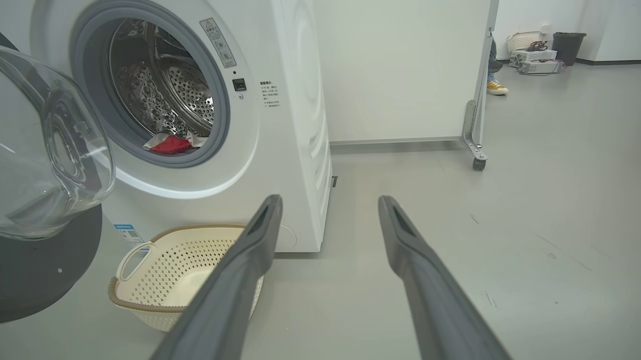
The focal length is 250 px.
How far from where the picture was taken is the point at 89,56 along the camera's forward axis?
1.598 feet

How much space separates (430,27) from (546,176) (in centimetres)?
68.8

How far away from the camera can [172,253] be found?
642 millimetres

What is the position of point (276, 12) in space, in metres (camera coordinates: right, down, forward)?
(-0.071, -0.273, 0.416)

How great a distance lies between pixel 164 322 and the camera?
1.549ft

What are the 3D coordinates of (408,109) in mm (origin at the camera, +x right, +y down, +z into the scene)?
(371, -300, 1063)

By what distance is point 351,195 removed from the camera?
927 mm

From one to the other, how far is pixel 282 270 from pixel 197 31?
56.4 centimetres

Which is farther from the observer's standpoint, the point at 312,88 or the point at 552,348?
the point at 312,88

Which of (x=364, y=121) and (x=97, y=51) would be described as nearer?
(x=97, y=51)

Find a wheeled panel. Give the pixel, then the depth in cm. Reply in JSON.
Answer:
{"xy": [400, 69], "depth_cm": 99.9}

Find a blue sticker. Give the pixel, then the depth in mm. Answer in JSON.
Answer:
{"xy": [125, 232], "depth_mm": 705}

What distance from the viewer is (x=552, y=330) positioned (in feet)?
1.403

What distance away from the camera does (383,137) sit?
3.703ft

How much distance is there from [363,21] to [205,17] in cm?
69.1

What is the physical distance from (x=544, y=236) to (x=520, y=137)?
2.371 feet

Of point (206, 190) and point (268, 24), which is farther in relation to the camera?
point (206, 190)

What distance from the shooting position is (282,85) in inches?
18.14

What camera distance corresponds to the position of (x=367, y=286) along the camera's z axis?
0.578m

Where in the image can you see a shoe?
[496,88]
